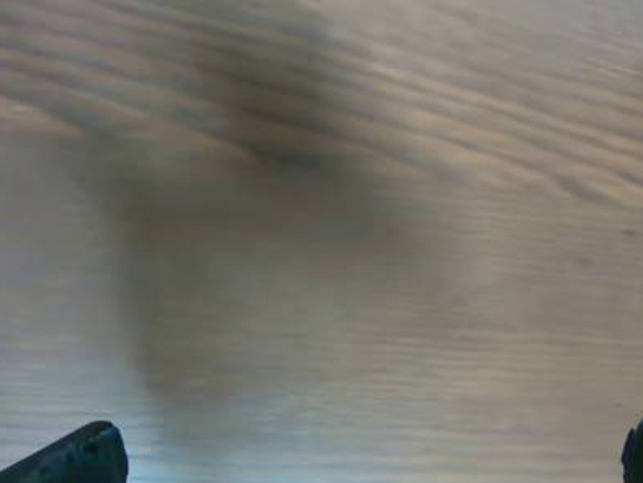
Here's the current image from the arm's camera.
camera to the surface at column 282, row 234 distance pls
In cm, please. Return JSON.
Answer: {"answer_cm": 25.1}
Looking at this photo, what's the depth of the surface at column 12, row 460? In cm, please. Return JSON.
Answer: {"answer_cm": 21.1}
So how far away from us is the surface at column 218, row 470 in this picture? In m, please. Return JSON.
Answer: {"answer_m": 0.223}
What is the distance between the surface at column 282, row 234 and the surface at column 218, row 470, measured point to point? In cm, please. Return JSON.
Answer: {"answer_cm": 10.5}
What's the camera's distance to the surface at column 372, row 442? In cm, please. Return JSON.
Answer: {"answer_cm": 23.8}
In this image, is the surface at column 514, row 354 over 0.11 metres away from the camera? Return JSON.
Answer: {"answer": true}
